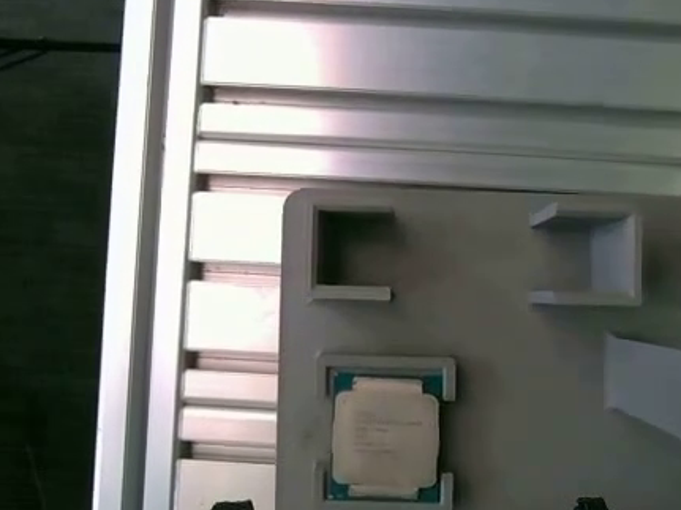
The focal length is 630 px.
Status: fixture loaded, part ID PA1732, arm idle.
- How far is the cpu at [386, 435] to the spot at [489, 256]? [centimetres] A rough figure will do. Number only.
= 9
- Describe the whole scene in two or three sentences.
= The view looks down on a gray plate with rounded corners, lying on a shiny surface of metal bars. The plate has several raised brackets, and one of them holds a square chip with a metal lid and a green-blue edge. A dark area is visible beyond the metal frame on the left.
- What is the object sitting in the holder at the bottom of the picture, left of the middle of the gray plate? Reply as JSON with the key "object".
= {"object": "cpu"}
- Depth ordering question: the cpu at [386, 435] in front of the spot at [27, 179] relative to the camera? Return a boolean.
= True
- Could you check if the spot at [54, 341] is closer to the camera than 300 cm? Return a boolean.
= True
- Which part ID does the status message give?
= PA1732
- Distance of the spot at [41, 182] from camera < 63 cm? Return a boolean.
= False
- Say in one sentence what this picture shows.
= A computer processor sits in a holder on a gray plate with raised brackets, which rests on a ridged metal surface.
